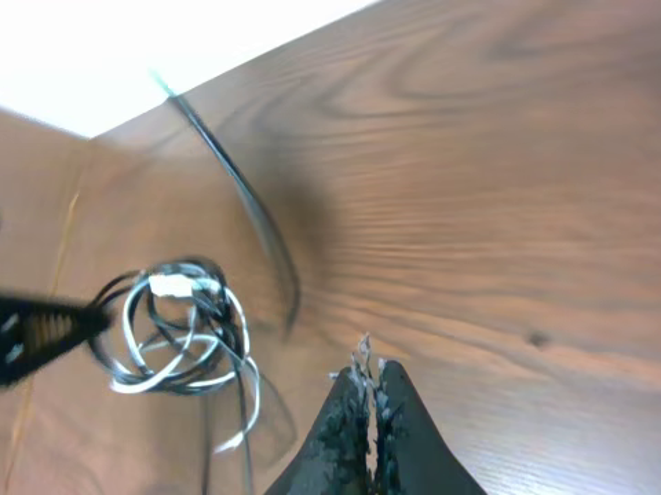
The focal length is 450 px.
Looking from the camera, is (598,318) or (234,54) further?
(234,54)

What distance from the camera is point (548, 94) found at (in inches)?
12.10

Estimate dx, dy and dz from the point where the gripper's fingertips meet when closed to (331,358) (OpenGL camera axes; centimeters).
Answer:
(-0.5, -6.3, -30.1)

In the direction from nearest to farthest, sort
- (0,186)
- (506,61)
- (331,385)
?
(506,61) → (331,385) → (0,186)

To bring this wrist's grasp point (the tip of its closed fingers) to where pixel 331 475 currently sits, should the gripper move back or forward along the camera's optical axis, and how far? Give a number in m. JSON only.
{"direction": "back", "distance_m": 0.039}

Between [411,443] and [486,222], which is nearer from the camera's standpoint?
[411,443]

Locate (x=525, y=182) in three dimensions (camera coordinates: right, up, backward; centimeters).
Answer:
(13.8, 4.6, -30.6)

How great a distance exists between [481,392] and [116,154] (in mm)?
809

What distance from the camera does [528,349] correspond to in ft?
0.922

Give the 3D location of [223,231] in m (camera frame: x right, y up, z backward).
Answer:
(-0.129, 0.019, -0.557)

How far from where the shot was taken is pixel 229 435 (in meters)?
0.469

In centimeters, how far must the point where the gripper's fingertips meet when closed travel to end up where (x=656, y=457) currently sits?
22.5

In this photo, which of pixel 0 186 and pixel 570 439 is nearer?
pixel 570 439

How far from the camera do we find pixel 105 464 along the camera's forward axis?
63.7cm

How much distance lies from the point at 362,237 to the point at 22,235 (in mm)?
805

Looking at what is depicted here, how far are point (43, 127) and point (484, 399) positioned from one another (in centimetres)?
98.1

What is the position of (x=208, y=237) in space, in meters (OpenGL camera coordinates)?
(-0.152, 0.013, -0.577)

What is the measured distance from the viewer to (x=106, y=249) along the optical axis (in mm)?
797

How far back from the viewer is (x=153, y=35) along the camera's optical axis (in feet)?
1.951

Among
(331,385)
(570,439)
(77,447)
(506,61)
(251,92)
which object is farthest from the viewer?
(77,447)

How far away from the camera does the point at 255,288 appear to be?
490 millimetres

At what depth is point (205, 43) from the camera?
1.937 ft

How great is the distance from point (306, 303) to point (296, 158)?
0.529 feet

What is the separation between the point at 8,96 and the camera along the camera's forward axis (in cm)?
86.5

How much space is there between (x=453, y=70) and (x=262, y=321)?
0.303 m

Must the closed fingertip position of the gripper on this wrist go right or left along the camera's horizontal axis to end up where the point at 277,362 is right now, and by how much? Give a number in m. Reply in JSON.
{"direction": "left", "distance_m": 0.057}

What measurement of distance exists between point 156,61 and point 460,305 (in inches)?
22.50
